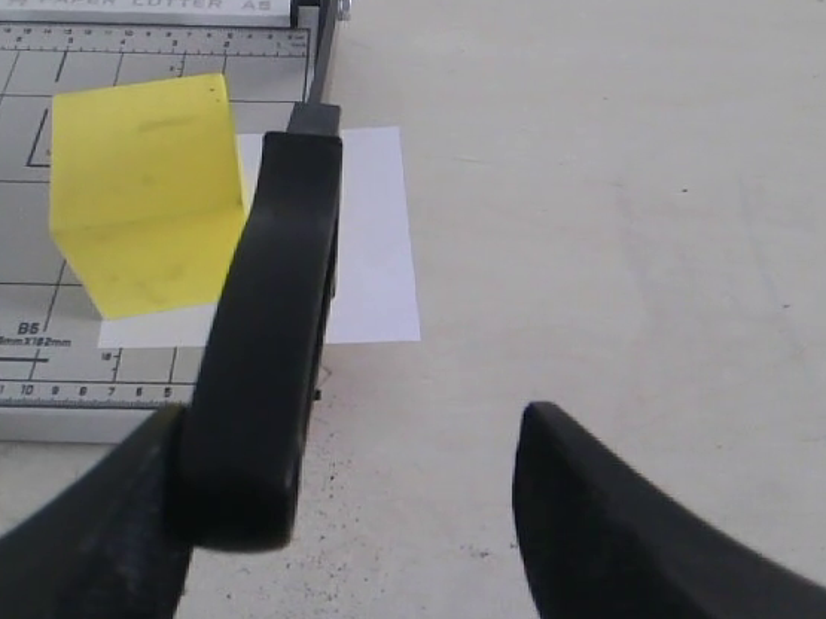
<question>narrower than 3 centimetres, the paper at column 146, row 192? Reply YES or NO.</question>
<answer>NO.</answer>
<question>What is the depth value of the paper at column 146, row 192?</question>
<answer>Around 24 centimetres.</answer>
